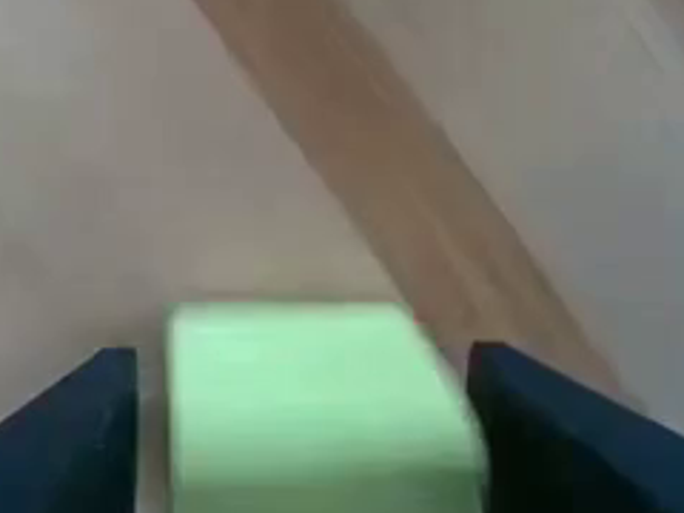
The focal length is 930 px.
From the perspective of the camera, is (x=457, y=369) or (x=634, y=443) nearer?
(x=634, y=443)

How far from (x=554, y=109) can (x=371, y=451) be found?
0.169 ft

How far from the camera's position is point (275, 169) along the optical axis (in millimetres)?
116

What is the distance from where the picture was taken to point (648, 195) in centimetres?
12.5

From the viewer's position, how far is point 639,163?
0.405 ft

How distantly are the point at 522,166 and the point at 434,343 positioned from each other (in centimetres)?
2.6

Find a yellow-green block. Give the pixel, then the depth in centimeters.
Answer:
(317,480), 9.3 centimeters

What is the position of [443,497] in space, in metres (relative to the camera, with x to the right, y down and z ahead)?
(0.010, 0.024, 0.096)

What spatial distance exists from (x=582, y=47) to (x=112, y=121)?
0.193 ft

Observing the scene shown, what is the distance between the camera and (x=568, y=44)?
0.385 feet

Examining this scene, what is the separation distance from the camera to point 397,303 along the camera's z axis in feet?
0.405

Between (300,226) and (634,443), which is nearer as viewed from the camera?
(634,443)

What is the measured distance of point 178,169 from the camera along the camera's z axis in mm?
114

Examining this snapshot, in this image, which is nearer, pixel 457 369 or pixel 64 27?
pixel 64 27

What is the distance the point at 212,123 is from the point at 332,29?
0.019 m

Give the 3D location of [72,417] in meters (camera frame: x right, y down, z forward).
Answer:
(-0.025, 0.015, 0.083)

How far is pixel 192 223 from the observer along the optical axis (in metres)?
0.116

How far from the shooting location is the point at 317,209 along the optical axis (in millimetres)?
118
